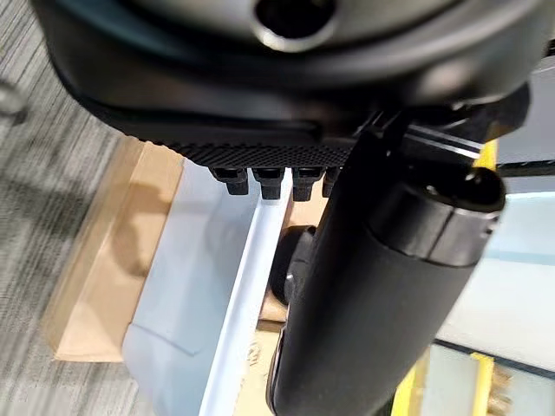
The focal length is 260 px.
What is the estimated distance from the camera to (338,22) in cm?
4.1

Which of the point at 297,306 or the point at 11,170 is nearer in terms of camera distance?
the point at 297,306

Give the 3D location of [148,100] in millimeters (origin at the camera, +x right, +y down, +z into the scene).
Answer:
(-31, -25, 56)

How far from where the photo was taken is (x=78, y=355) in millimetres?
383

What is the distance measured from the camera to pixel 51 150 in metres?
0.472

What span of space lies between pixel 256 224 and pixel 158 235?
10.02 inches

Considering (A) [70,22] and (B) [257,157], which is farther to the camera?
(B) [257,157]

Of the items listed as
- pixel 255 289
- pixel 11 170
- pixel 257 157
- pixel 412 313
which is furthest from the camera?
pixel 11 170

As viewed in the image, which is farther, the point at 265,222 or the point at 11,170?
the point at 11,170

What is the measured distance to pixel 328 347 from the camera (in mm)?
74

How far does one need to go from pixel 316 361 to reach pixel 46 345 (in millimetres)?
654

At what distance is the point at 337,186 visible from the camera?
0.217 feet

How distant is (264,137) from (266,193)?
0.131 m

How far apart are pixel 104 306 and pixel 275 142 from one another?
18.94 inches

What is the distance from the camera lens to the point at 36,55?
1.453ft

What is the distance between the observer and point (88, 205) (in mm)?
518

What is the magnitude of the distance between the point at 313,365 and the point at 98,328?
47.4cm

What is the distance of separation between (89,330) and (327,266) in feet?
1.613

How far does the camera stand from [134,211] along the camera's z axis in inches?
16.94

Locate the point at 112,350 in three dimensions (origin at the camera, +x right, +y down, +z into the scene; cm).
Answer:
(-28.9, 21.3, 42.1)

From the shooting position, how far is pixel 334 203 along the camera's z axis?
0.217 ft

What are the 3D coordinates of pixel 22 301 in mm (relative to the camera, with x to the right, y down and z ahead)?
(-479, 148, 458)

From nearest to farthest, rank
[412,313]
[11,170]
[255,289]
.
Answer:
[412,313] → [255,289] → [11,170]
